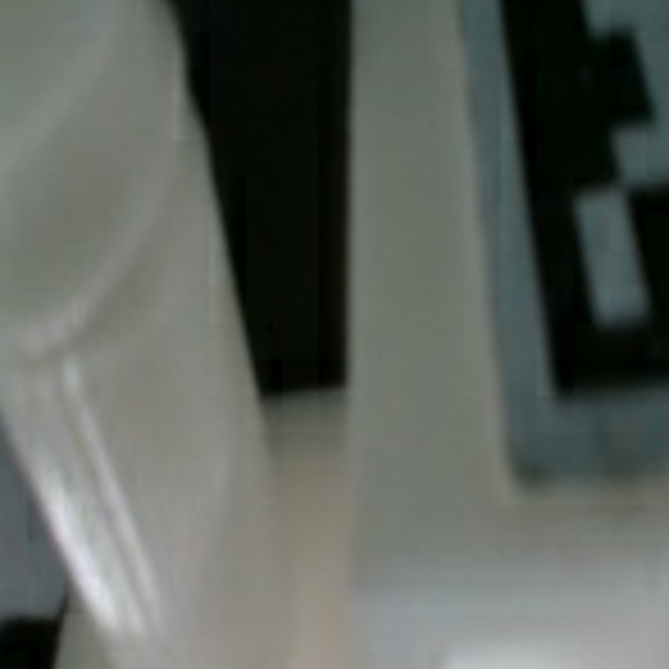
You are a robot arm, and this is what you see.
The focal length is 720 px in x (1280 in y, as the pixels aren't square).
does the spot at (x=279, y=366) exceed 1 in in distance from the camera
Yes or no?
yes
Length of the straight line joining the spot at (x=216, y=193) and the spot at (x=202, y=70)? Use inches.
0.3 in
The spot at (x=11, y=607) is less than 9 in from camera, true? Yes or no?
yes
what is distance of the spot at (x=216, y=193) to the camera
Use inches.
2.5 in
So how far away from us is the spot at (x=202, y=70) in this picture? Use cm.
5.8 cm
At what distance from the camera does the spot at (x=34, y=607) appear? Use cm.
9.7 cm
